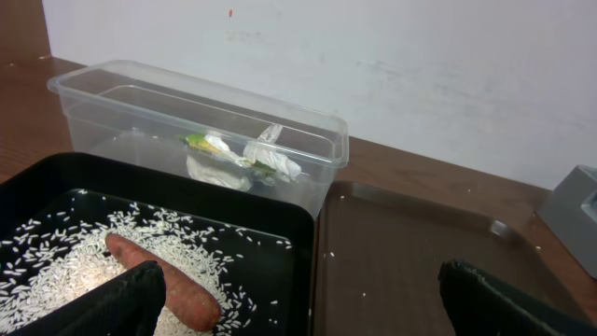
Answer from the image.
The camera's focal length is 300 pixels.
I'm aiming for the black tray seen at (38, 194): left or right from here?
I'd say left.

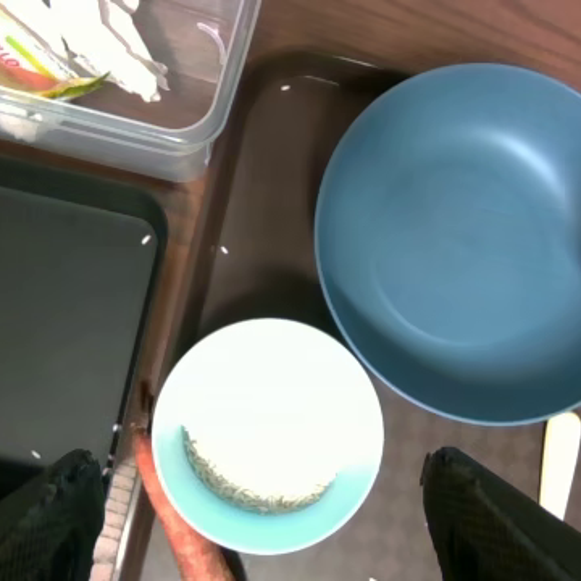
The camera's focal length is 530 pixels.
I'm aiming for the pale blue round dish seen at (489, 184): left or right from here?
I'd say right.

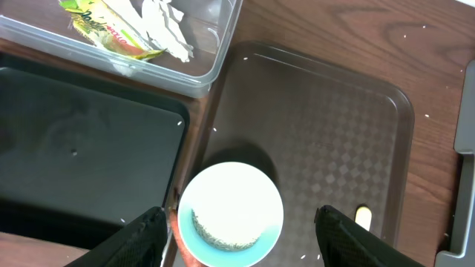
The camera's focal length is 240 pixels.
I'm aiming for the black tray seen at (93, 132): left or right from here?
I'd say left.

